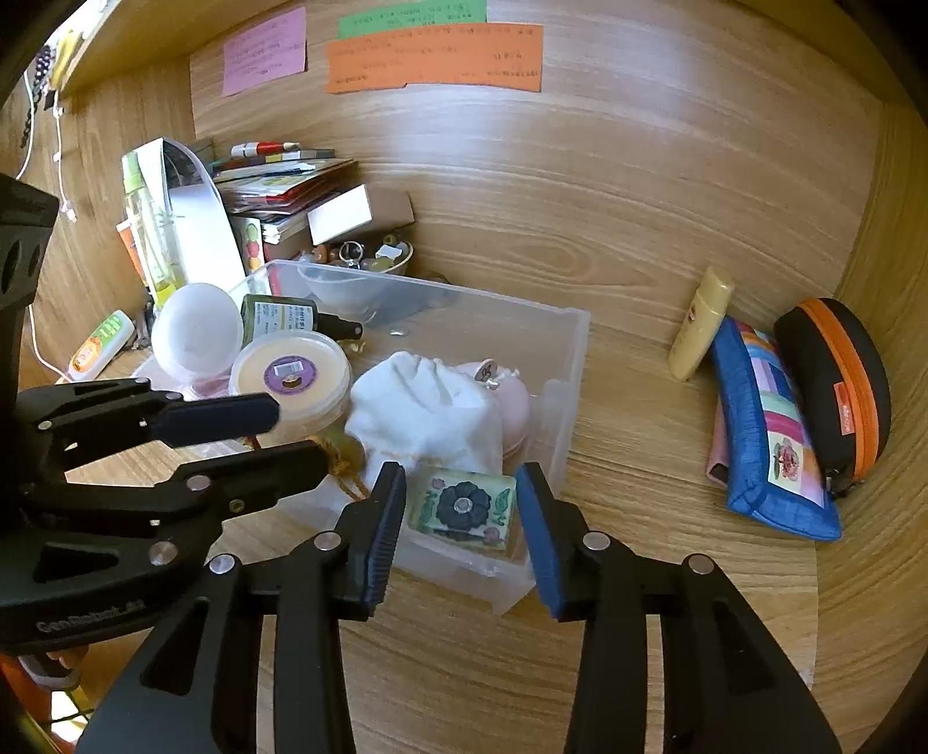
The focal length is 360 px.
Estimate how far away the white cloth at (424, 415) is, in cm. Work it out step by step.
Physical size ≈ 6.6 cm
Edges: (347, 423), (497, 408)
Size in the image = √((497 - 347)² + (423 - 408)²) = 151 px
Distance from the camera = focal length × physical size / size in the image = 360 × 6.6 / 151 = 15.7 cm
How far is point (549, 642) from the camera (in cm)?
14.2
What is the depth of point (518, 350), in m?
0.241
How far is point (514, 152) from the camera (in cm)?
25.4
